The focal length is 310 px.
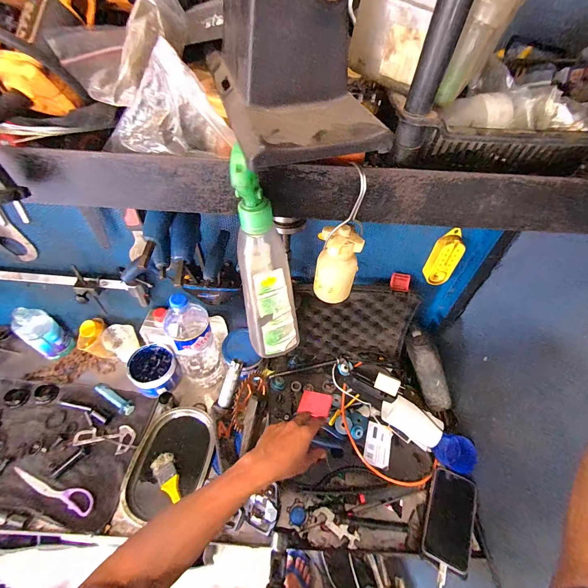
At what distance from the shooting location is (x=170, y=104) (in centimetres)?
22.4

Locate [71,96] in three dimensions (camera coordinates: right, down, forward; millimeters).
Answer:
(-163, -145, 224)

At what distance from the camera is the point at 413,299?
66.0cm

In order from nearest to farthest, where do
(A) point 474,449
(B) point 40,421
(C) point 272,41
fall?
(C) point 272,41
(A) point 474,449
(B) point 40,421

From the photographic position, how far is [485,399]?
0.597m

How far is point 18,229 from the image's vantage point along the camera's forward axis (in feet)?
1.862

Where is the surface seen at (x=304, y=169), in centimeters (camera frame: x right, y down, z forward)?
(0.8, -9.6, 23.5)

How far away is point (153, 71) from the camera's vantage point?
0.213 m

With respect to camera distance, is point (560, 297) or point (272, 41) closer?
point (272, 41)

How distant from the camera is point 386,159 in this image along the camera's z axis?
24.8 cm

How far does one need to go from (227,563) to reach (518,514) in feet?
3.659

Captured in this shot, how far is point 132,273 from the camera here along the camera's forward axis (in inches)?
22.17

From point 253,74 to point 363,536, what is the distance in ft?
2.435

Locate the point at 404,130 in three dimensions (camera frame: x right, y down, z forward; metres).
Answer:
(0.083, -0.122, 0.230)

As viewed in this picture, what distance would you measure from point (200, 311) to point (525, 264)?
60.7 cm

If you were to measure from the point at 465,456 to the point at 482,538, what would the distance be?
13.4cm

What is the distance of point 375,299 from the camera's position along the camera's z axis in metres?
0.668

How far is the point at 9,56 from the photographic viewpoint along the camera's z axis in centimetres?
20.0

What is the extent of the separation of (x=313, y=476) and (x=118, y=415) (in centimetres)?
45.2

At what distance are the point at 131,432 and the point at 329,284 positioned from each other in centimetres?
63.6

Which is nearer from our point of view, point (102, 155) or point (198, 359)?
point (102, 155)

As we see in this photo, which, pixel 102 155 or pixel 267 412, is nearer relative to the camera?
pixel 102 155

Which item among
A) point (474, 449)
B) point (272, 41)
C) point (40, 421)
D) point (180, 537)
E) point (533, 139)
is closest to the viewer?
point (272, 41)
